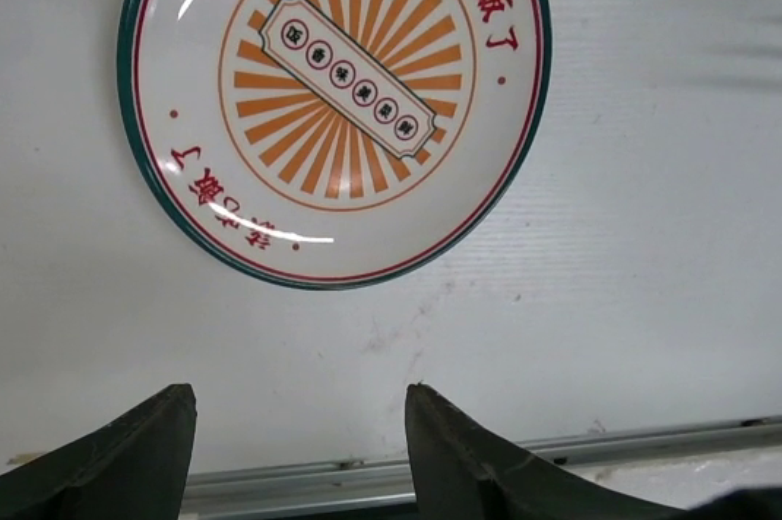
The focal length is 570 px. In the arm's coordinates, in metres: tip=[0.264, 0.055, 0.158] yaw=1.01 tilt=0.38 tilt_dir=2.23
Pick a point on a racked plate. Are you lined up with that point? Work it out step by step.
Racked plate: at (329, 124)
Spot straight below the gripper: (263, 215)
Offset right in the image ≈ 0.031 m
Offset up in the image ≈ 0.041 m
Image right, in the arm's axes = (cos(yaw), sin(yaw)) = (cos(1.01), sin(1.01)) = (0.532, 0.847)
Image up, in the arm's axes = (-sin(yaw), cos(yaw)) = (-0.847, 0.532)
Move = offset right * image right + offset up * image up = 0.031 * (0.532, 0.847) + 0.041 * (-0.847, 0.532) = (-0.018, 0.048) m
Goal = tip + move = (0.264, 0.055) + (-0.018, 0.048) = (0.246, 0.103) m
Distance to move = sqrt((-0.018)^2 + 0.048^2) = 0.051 m
Lined up (within 0.02 m)? 0.051 >= 0.02, so no
